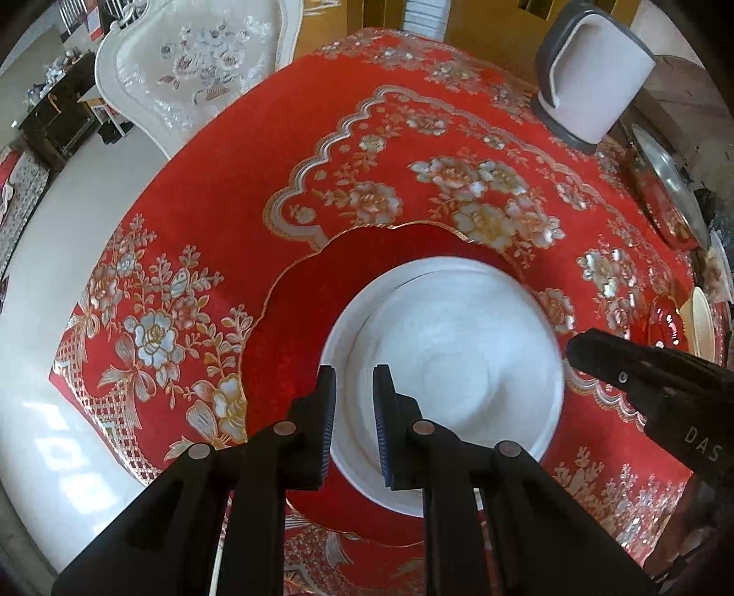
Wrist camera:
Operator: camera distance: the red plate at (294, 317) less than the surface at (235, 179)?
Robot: yep
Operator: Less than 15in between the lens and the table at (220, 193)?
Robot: yep
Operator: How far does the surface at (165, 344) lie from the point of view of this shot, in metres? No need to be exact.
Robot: Approximately 0.20m.
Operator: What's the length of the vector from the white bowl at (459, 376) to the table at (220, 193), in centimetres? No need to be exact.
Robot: I'd say 26cm.
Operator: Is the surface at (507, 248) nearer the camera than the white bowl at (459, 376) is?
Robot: nope
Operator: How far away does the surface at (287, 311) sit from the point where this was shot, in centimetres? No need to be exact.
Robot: That's 16cm.
